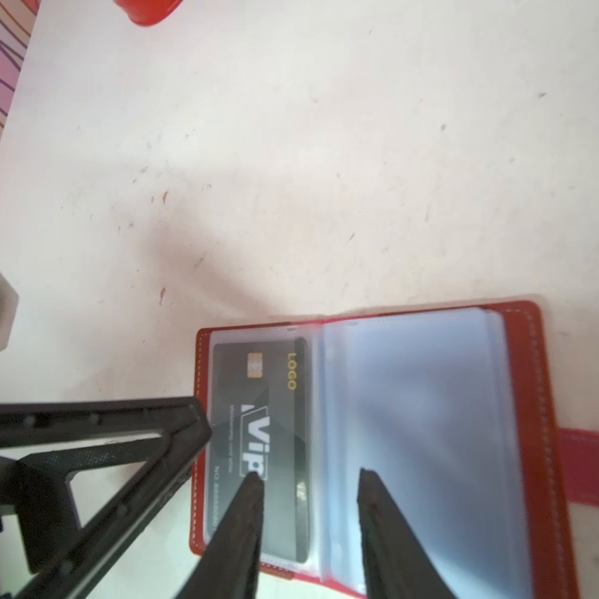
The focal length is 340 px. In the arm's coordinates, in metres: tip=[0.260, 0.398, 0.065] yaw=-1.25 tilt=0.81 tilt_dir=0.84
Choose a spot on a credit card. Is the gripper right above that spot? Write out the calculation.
Credit card: pixel (260, 381)
Spot straight below the gripper: (363, 458)
Error right in the picture ≈ -0.050 m
Error up in the picture ≈ 0.028 m
Picture right, in the arm's axes = (cos(yaw), sin(yaw)) = (cos(-1.25), sin(-1.25)) = (0.315, -0.949)
Picture up, in the arm's axes = (-sin(yaw), cos(yaw)) = (0.949, 0.315)
Move = error right × picture right + error up × picture up = -0.050 × (0.315, -0.949) + 0.028 × (0.949, 0.315) = (0.011, 0.056) m
Target = tip + move = (0.260, 0.398) + (0.011, 0.056) = (0.271, 0.454) m
Distance to move = √(0.011² + 0.056²) = 0.057 m
Lined up (within 0.02 m)? 0.057 ≥ 0.02, so no
